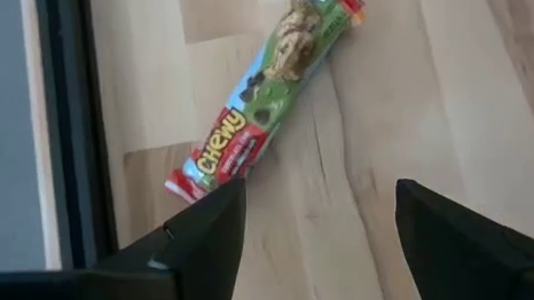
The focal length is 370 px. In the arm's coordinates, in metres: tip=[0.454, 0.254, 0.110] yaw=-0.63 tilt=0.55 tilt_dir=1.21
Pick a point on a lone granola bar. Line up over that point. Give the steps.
Lone granola bar: at (267, 92)
Spot straight below the gripper: (334, 195)
Error right in the picture ≈ -0.028 m
Error up in the picture ≈ 0.047 m
Picture right, in the arm's axes = (cos(yaw), sin(yaw)) = (cos(-0.63), sin(-0.63)) = (0.808, -0.589)
Picture up, in the arm's axes = (-sin(yaw), cos(yaw)) = (0.589, 0.808)
Move = error right * picture right + error up * picture up = -0.028 * (0.808, -0.589) + 0.047 * (0.589, 0.808) = (0.005, 0.054) m
Goal = tip + move = (0.454, 0.254) + (0.005, 0.054) = (0.459, 0.308) m
Length of the move = sqrt(0.005^2 + 0.054^2) = 0.054 m
Lined up before moving (within 0.02 m)? 0.054 >= 0.02, so no
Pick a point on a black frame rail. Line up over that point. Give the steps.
Black frame rail: at (61, 92)
Spot straight below the gripper: (334, 195)
Error right in the picture ≈ -0.142 m
Error up in the picture ≈ 0.055 m
Picture right, in the arm's axes = (cos(yaw), sin(yaw)) = (cos(-0.63), sin(-0.63)) = (0.808, -0.589)
Picture up, in the arm's axes = (-sin(yaw), cos(yaw)) = (0.589, 0.808)
Move = error right * picture right + error up * picture up = -0.142 * (0.808, -0.589) + 0.055 * (0.589, 0.808) = (-0.082, 0.128) m
Goal = tip + move = (0.454, 0.254) + (-0.082, 0.128) = (0.372, 0.382) m
Length of the move = sqrt((-0.082)^2 + 0.128^2) = 0.152 m
Lined up before moving (within 0.02 m)? 0.152 >= 0.02, so no
